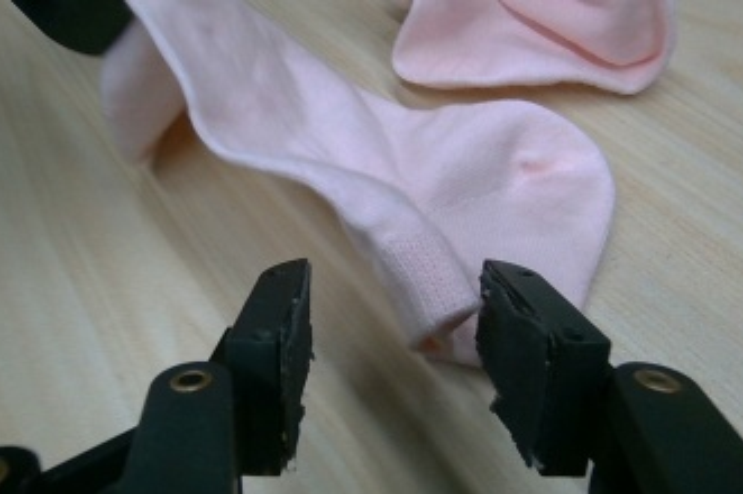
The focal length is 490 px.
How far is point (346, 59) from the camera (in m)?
0.177
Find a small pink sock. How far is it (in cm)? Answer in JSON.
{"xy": [472, 41], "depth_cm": 16.5}
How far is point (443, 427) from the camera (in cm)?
11.5
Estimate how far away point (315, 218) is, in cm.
14.7
